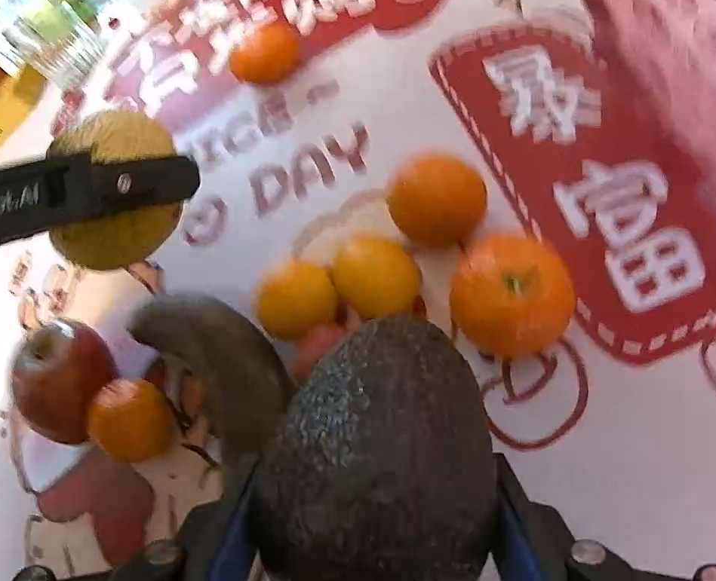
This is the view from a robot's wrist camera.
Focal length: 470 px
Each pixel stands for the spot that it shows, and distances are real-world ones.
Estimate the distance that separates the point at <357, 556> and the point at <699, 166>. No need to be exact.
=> Roughly 9 in
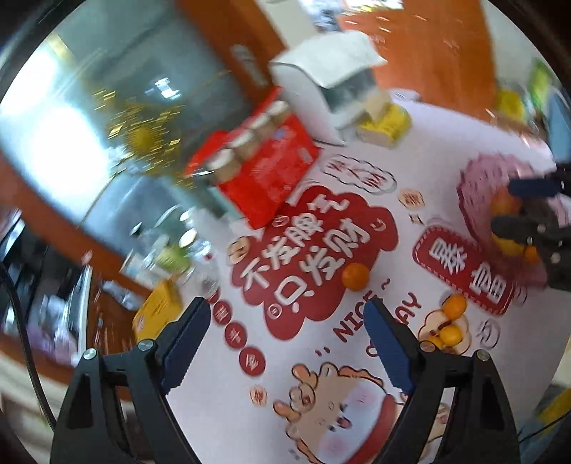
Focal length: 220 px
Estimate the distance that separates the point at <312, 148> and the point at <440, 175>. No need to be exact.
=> Roughly 13 in
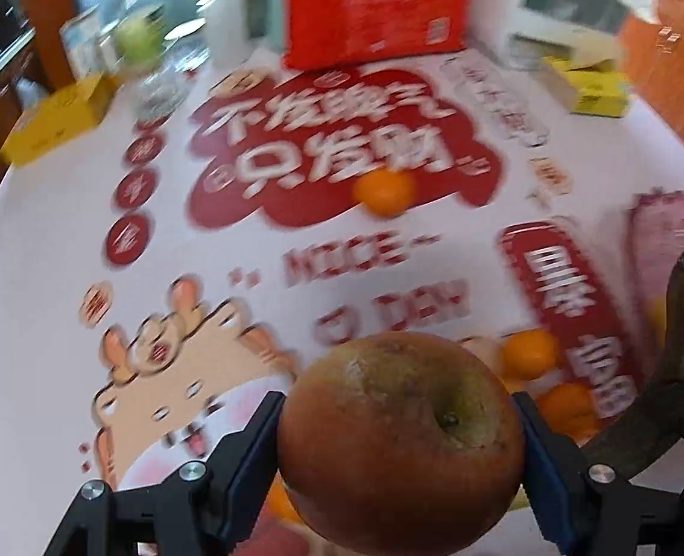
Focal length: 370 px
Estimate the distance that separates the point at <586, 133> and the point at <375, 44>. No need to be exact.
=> Roughly 13 in
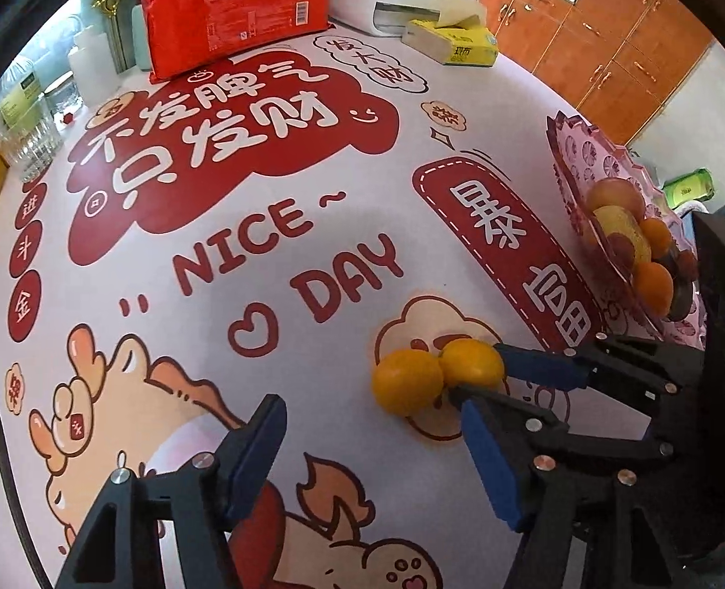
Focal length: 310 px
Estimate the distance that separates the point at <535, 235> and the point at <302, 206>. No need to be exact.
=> Roughly 7 in
